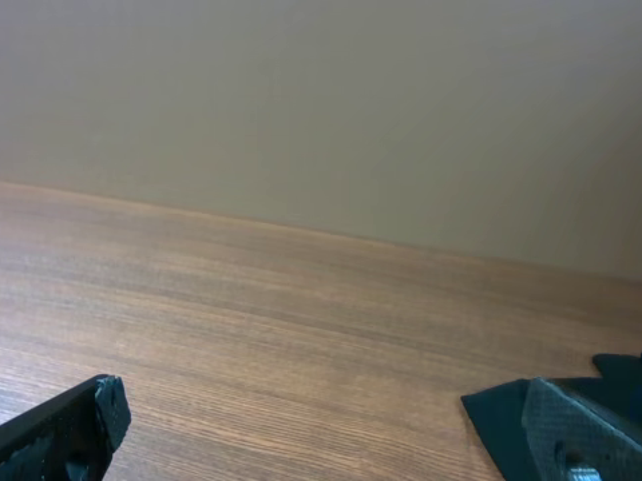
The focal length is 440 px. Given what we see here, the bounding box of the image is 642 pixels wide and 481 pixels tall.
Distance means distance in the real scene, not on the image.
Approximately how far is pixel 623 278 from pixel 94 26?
2.621ft

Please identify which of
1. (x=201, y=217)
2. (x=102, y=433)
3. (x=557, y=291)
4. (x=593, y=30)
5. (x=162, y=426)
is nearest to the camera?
(x=102, y=433)

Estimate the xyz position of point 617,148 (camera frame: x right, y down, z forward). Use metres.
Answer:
(0.364, -0.112, 0.523)

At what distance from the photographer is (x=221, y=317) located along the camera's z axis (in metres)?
0.43

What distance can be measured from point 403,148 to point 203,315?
32.9cm

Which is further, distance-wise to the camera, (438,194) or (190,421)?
(438,194)

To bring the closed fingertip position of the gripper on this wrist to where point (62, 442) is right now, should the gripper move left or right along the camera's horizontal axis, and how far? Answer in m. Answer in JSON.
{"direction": "left", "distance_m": 0.045}

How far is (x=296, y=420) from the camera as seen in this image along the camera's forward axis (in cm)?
32.4

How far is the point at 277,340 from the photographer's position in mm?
407

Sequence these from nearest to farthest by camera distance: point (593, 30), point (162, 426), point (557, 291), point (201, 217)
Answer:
point (162, 426) < point (593, 30) < point (557, 291) < point (201, 217)

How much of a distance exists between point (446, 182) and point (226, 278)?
12.30 inches

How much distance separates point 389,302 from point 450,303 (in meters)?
0.07

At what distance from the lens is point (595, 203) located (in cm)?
55.5

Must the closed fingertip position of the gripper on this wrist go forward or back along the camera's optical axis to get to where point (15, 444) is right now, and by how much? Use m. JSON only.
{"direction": "back", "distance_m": 0.031}

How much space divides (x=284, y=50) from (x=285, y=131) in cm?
10.3

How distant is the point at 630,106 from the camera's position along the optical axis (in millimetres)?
501

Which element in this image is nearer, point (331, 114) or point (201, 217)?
point (331, 114)

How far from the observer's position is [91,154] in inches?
26.22

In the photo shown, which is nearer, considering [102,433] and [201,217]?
[102,433]

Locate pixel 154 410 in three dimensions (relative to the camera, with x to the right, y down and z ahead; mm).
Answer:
(-123, 126, 321)

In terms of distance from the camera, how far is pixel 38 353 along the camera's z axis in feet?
1.19

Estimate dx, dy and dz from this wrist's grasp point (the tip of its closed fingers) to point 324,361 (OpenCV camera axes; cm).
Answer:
(0.2, 7.3, 29.2)

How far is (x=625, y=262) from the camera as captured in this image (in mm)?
580

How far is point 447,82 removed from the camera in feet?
1.73

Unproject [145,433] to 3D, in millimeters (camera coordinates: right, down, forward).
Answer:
(-122, 135, 302)

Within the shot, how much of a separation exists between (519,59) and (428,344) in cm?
34.8

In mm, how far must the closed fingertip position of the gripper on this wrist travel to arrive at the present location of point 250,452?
234
